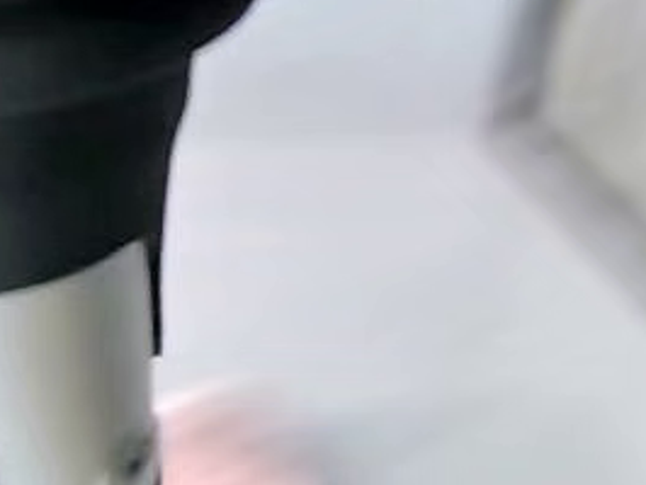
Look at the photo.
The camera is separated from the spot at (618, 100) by 97.2 cm.
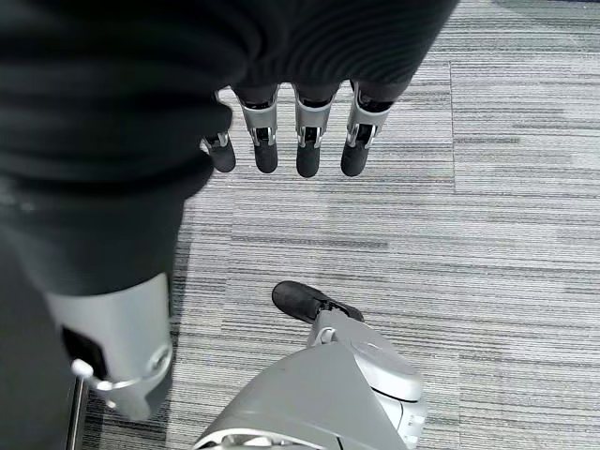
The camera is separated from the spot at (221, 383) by 57.0 cm.
